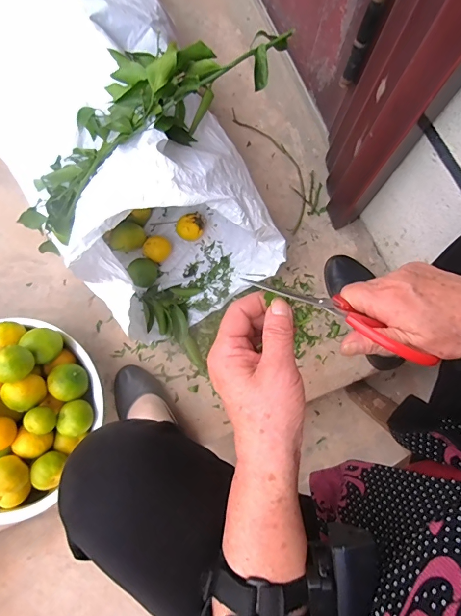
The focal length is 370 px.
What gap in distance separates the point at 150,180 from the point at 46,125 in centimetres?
30.5

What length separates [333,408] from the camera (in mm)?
819

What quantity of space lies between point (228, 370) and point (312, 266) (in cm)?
55.3

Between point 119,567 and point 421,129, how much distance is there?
24.11 inches

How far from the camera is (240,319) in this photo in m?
0.271

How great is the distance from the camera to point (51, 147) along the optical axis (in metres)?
0.633

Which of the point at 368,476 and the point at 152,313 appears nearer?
the point at 368,476

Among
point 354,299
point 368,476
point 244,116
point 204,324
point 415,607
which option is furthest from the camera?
point 244,116

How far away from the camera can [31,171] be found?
655mm

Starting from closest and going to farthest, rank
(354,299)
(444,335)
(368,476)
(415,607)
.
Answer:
(415,607), (444,335), (354,299), (368,476)

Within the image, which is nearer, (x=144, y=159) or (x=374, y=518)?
(x=374, y=518)

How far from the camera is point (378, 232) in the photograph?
72.1 centimetres

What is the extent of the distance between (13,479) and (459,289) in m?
0.642

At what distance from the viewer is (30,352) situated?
23.22 inches

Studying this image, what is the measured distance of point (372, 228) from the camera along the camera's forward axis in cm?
73.4

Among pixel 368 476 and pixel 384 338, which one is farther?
pixel 368 476

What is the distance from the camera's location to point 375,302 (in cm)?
28.5

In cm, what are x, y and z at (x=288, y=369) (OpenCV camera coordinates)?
(3.9, 4.2, 24.7)

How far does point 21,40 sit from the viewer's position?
1.988ft

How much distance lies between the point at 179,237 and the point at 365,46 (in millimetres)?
452

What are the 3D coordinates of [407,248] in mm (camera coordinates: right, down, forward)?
(317, -107, 656)

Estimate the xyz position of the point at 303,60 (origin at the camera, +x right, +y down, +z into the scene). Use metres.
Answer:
(0.152, -0.513, 0.758)

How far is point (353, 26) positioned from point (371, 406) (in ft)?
2.143
